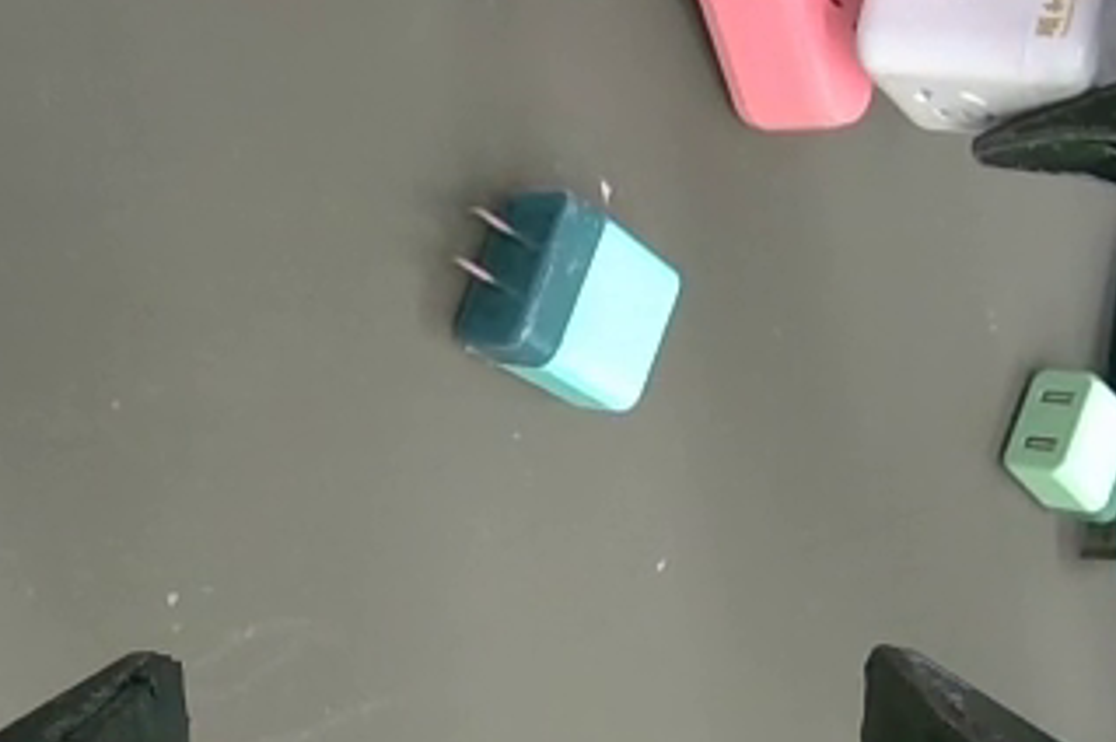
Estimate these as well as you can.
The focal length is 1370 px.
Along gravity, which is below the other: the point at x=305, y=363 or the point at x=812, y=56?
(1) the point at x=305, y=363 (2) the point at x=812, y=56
(1)

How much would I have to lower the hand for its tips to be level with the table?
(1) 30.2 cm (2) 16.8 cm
(2)

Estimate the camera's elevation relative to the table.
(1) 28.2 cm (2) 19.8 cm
(1)

